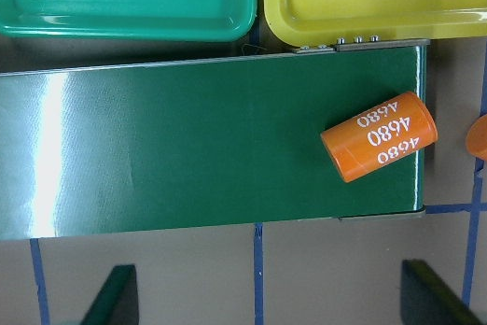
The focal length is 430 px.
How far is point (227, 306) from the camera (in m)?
0.493
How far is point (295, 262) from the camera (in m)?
0.482
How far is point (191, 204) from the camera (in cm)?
38.9
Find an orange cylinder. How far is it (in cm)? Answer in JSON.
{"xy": [388, 132], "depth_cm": 35.2}
